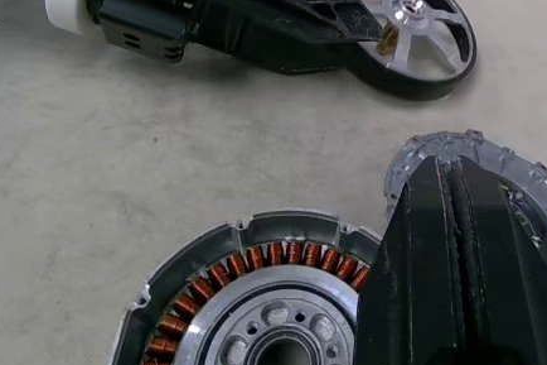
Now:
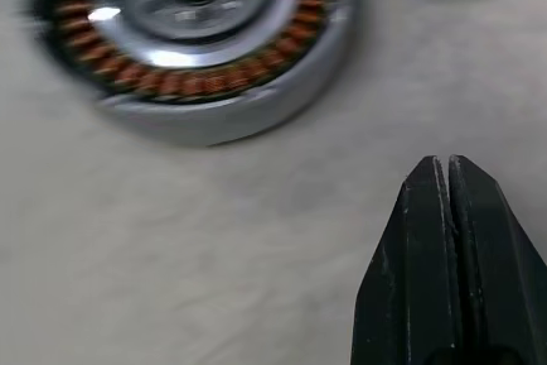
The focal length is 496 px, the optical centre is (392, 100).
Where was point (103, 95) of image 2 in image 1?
out of view
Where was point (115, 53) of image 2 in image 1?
out of view
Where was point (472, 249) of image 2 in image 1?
on the gripper
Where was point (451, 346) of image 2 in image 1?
on the gripper
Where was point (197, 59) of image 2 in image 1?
out of view
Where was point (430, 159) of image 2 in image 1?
on the gripper
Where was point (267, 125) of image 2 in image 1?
out of view
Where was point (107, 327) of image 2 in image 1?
out of view
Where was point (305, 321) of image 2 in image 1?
out of view
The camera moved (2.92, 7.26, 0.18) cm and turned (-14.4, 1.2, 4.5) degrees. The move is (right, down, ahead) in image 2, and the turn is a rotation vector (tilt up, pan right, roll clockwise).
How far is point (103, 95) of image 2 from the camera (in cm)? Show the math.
In image 1: out of view, so can't triangulate
Estimated depth ≈ 12.7 cm
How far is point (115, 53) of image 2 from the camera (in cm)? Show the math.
In image 1: out of view, so can't triangulate
Estimated depth ≈ 13.2 cm
